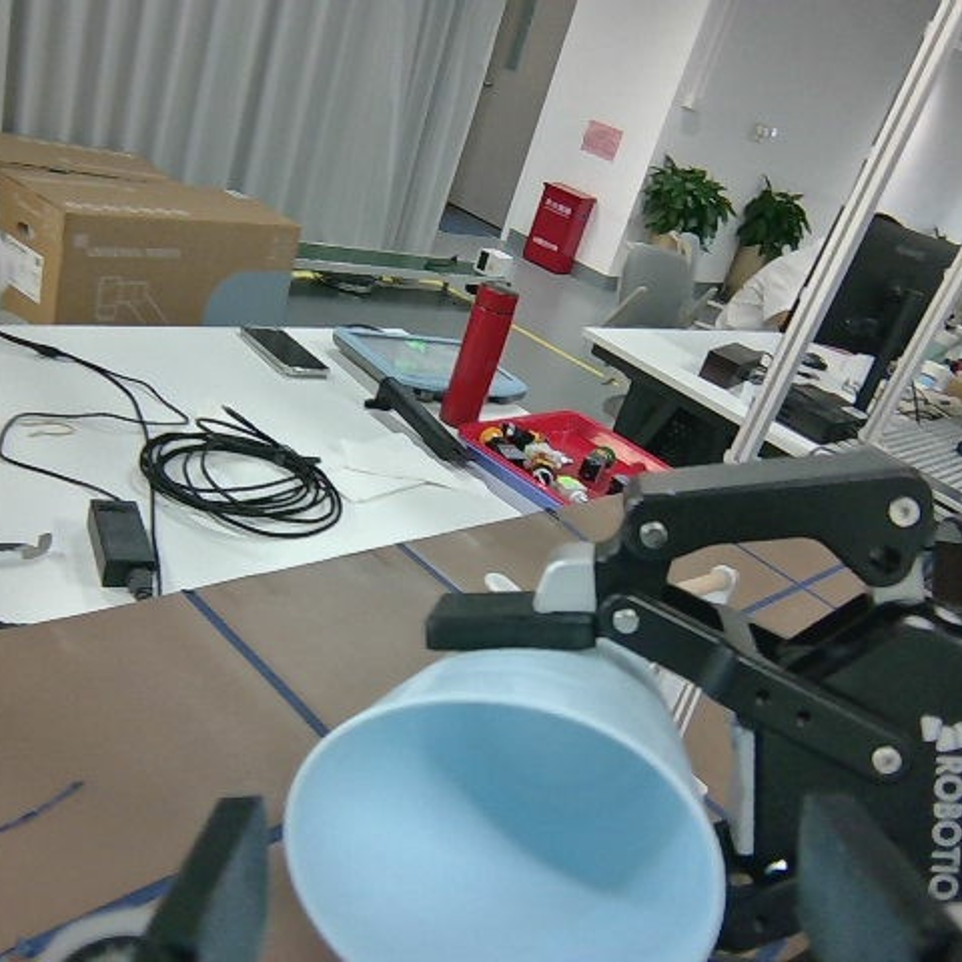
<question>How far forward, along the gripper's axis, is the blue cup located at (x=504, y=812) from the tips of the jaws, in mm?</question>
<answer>58 millimeters or so.</answer>
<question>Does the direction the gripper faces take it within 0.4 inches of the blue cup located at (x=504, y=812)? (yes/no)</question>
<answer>No</answer>
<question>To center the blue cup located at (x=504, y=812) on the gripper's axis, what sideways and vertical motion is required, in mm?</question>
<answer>Shift 5 millimeters to the left and 27 millimeters down.</answer>
